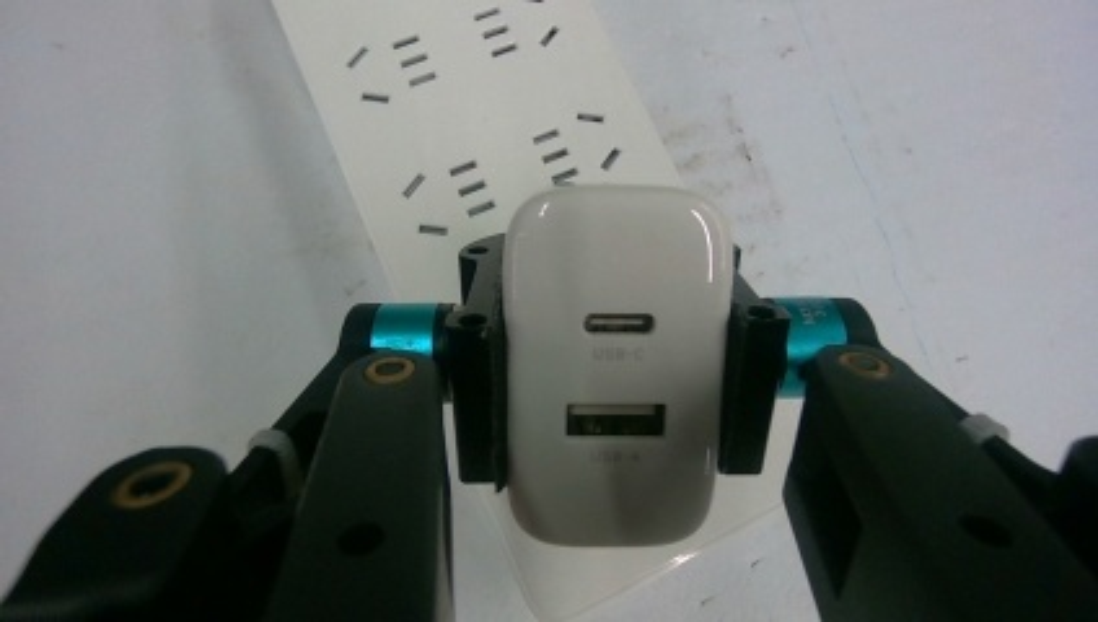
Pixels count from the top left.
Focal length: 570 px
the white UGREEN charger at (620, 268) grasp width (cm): 3.4
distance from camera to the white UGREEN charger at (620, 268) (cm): 8.7
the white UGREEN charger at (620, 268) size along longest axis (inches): 2.3
